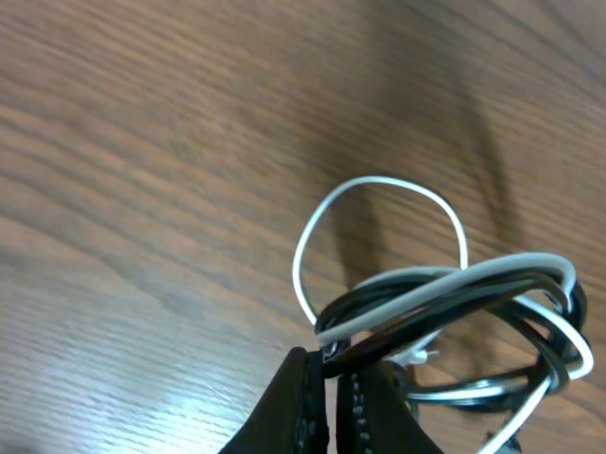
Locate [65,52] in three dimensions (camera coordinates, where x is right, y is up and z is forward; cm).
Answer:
(-11.3, 8.3, 20.3)

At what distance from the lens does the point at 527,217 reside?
0.742 feet

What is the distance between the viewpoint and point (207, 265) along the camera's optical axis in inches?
8.18

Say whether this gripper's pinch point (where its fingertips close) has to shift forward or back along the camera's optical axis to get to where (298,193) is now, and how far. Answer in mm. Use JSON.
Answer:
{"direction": "forward", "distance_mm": 118}

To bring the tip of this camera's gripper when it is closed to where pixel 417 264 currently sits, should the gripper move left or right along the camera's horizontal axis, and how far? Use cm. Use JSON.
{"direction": "right", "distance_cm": 5.6}

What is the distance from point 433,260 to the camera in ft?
0.722

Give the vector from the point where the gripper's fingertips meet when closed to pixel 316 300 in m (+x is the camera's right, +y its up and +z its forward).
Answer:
(0.001, -0.004, 0.118)

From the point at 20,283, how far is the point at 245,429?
184mm

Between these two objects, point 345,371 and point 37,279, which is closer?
point 345,371

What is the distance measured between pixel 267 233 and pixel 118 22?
4.97 inches

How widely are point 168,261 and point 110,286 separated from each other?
0.096 ft

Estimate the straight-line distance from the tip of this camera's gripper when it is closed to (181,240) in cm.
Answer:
13.3

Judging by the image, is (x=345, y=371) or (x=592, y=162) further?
(x=592, y=162)

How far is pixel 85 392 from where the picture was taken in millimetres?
202

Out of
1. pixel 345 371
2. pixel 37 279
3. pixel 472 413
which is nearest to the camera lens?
pixel 345 371

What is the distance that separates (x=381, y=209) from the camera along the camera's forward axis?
0.217 meters

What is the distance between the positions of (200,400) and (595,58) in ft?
0.969

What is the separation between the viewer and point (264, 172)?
211 millimetres

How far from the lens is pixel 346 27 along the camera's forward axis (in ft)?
0.712

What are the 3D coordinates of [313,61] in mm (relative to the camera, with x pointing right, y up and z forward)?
(6, 87, 215)

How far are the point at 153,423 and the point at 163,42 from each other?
187 mm

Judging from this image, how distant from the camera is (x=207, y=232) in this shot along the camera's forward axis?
0.683 ft

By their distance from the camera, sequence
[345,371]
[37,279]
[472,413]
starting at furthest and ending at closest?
[472,413] > [37,279] > [345,371]

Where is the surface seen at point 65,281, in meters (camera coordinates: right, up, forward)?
(-0.112, -0.026, 0.201)

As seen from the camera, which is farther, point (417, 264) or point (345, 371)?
point (417, 264)

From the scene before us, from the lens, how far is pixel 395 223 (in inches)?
8.59

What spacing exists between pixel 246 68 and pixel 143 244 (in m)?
0.102
